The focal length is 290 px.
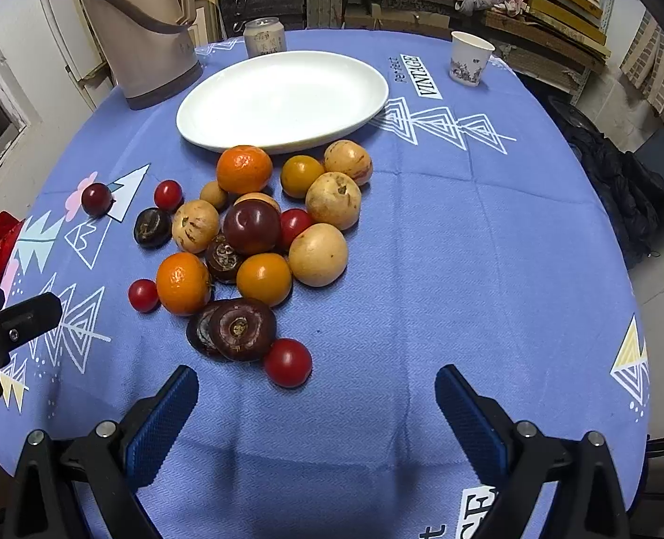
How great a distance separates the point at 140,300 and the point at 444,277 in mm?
246

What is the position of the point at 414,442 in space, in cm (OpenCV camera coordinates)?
(5.7, 11.5, 16.4)

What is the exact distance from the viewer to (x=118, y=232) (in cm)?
25.0

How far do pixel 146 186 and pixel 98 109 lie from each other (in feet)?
1.33

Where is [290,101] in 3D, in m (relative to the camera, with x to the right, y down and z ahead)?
(-0.050, -0.220, 0.328)

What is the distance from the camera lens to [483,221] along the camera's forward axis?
0.24 m

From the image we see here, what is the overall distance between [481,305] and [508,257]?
60mm

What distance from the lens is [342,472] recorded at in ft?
0.51

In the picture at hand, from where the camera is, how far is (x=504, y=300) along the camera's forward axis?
210 millimetres

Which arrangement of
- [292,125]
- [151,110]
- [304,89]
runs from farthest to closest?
1. [151,110]
2. [304,89]
3. [292,125]

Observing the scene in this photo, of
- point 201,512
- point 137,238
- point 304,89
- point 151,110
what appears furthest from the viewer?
point 151,110

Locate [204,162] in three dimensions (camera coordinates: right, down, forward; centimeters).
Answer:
(-14.0, -12.1, 28.5)

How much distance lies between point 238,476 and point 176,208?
0.810 feet

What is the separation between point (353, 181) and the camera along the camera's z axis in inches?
8.91

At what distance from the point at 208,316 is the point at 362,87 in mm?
334

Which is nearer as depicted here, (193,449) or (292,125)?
(193,449)

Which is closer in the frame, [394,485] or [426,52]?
[394,485]

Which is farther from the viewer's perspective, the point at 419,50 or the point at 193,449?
the point at 419,50

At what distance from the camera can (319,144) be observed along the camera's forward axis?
0.26 m

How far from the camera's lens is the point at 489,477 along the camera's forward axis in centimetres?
5.8

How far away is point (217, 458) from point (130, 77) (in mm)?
557

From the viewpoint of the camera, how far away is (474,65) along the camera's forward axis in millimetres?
332

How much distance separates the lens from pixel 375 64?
393 mm
